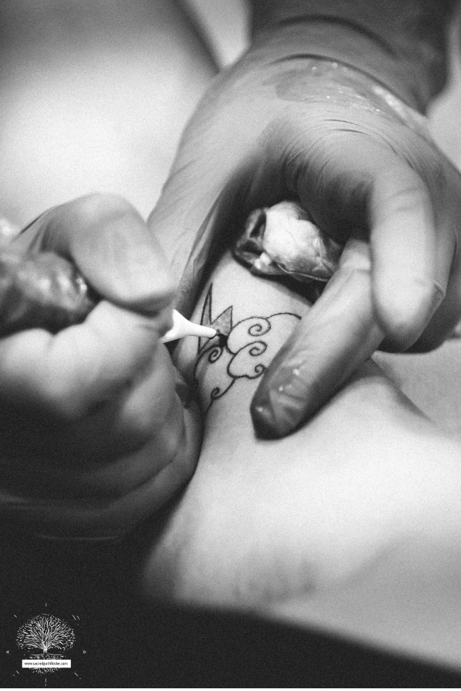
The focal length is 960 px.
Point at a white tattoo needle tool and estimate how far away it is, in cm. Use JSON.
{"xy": [185, 328], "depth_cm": 29.8}
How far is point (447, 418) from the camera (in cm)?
39.8
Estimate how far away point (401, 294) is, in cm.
28.0
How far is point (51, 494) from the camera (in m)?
0.286
